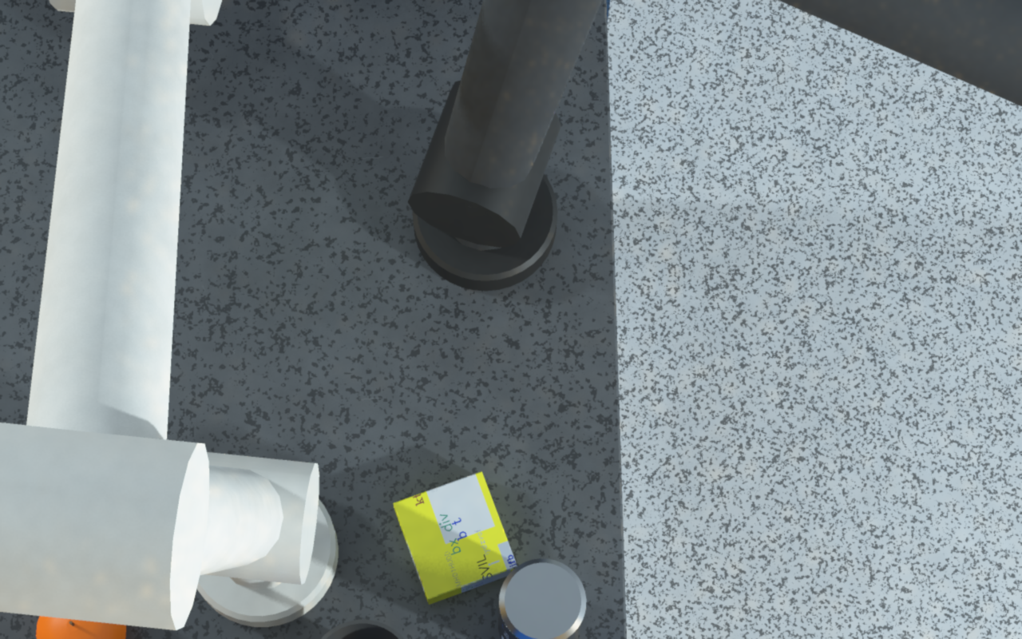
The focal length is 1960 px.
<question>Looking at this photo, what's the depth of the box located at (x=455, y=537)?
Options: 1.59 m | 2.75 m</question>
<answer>1.59 m</answer>
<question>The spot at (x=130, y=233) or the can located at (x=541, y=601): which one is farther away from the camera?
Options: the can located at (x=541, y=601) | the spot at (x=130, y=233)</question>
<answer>the can located at (x=541, y=601)</answer>
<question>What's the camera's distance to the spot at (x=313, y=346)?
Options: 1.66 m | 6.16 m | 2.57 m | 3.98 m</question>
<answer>1.66 m</answer>
